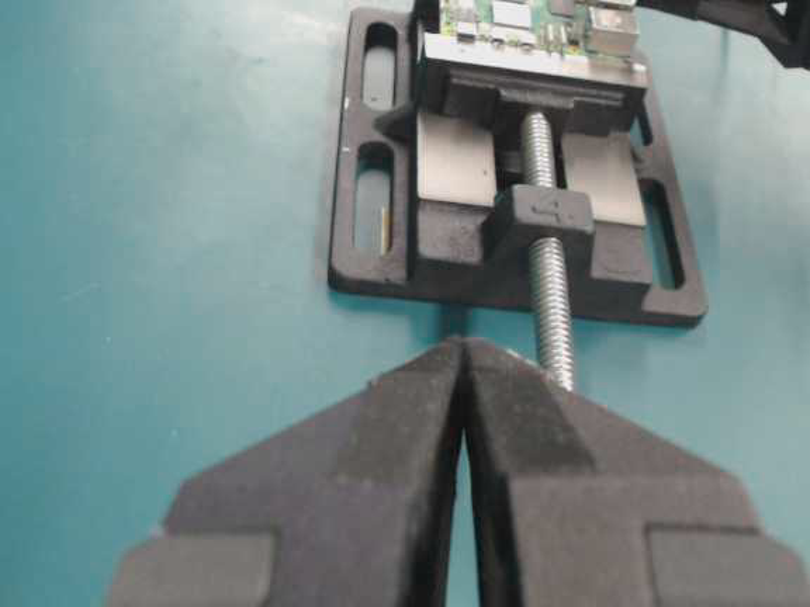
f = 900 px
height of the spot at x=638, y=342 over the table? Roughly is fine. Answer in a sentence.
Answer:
It's 0 mm up.
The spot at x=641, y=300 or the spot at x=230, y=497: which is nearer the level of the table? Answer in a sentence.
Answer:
The spot at x=641, y=300 is lower.
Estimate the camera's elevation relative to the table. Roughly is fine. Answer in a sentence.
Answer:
It's 285 mm up.
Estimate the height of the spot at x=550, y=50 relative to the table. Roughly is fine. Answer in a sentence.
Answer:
It's 58 mm up.
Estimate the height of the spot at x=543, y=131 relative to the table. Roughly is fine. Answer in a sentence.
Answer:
It's 44 mm up.
